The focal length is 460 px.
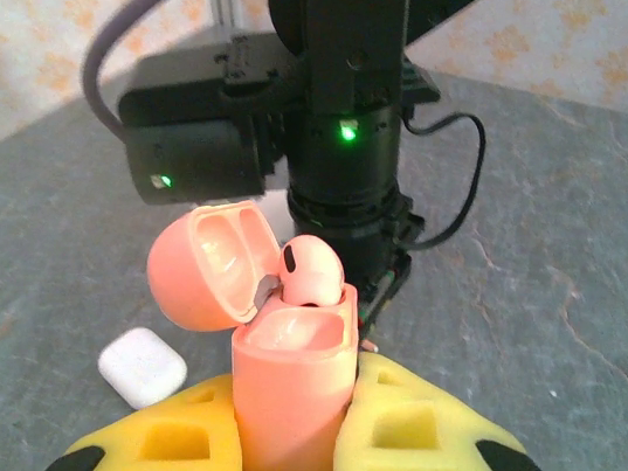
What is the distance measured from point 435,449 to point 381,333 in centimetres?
29.4

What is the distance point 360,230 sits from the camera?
23.3cm

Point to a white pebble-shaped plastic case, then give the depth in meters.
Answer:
[144,366], 0.307 meters

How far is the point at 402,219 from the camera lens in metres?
0.247

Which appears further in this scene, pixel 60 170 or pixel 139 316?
pixel 60 170

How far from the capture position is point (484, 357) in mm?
342

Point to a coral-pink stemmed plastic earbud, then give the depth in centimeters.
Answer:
[310,271], 10.4 centimeters

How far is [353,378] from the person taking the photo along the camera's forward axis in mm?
76

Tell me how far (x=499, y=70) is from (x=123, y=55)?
0.558 metres

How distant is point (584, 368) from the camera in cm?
33.8

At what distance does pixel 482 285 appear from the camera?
389 mm

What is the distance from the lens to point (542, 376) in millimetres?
332

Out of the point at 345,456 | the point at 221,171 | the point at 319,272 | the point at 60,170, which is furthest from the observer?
the point at 60,170

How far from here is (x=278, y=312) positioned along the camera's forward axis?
0.295ft

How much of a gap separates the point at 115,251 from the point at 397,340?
25.6 cm

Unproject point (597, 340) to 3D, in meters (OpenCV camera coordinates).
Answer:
(0.209, 0.078, 0.354)

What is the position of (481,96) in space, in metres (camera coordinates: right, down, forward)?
(0.220, -0.184, 0.613)

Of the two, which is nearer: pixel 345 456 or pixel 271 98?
pixel 345 456

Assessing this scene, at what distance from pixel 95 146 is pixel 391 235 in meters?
0.419
